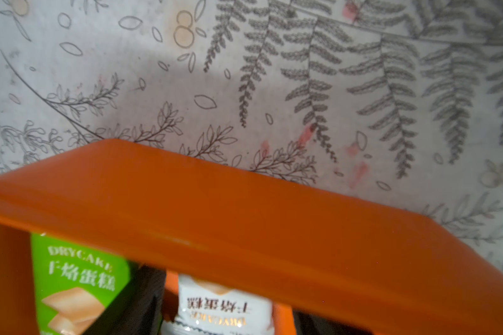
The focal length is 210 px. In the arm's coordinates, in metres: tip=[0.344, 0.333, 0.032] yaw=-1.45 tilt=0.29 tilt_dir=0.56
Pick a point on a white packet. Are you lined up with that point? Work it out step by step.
White packet: pixel (220, 310)
Going straight down, the gripper lands at: (231, 241)
Gap right in the image ≈ -0.004 m
Gap up in the image ≈ -0.022 m
Image right, in the arm's axes = (cos(yaw), sin(yaw)) = (cos(-1.45), sin(-1.45)) = (0.121, -0.993)
Image up, in the arm's axes = (-sin(yaw), cos(yaw)) = (0.993, 0.121)
Move = gap right × image right + gap up × image up = -0.004 × (0.121, -0.993) + (-0.022) × (0.993, 0.121) = (-0.022, 0.001) m
Target = tip + move = (0.344, 0.333) + (-0.022, 0.001) = (0.322, 0.334) m
Length of the move = √((-0.022)² + 0.001²) = 0.022 m
Lined up (within 0.02 m)? 0.022 ≥ 0.02, so no
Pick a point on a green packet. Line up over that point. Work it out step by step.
Green packet: pixel (80, 276)
Going straight down, the gripper lands at: (231, 241)
Gap right in the image ≈ -0.058 m
Gap up in the image ≈ 0.002 m
Image right, in the arm's axes = (cos(yaw), sin(yaw)) = (cos(-1.45), sin(-1.45)) = (0.121, -0.993)
Image up, in the arm's axes = (-sin(yaw), cos(yaw)) = (0.993, 0.121)
Move = gap right × image right + gap up × image up = -0.058 × (0.121, -0.993) + 0.002 × (0.993, 0.121) = (-0.005, 0.058) m
Target = tip + move = (0.344, 0.333) + (-0.005, 0.058) = (0.339, 0.391) m
Length of the move = √((-0.005)² + 0.058²) = 0.058 m
Lined up before moving (within 0.02 m)? 0.058 ≥ 0.02, so no
